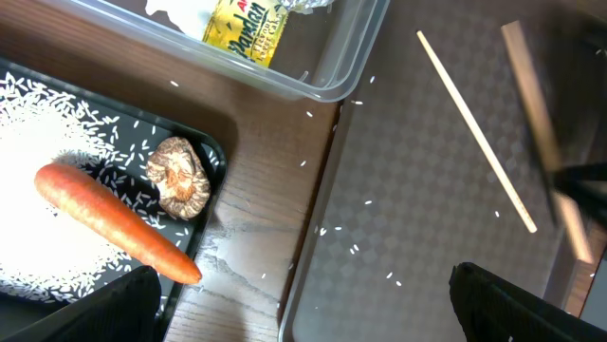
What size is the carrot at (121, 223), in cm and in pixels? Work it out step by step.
Physical span ≈ 13.2 cm
Edge pixels: (39, 170), (201, 275)
Apparent span = sqrt((201 - 39)^2 + (275 - 170)^2) = 193 px
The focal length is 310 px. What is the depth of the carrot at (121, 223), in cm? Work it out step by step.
Distance = focal length * physical span / apparent span = 310 * 13.2 / 193 = 21.2 cm
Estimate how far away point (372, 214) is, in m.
0.291
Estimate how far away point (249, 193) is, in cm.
27.1
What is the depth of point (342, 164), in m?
0.281
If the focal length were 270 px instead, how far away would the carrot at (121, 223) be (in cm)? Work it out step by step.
Distance = focal length * physical span / apparent span = 270 * 13.2 / 193 = 18.5 cm
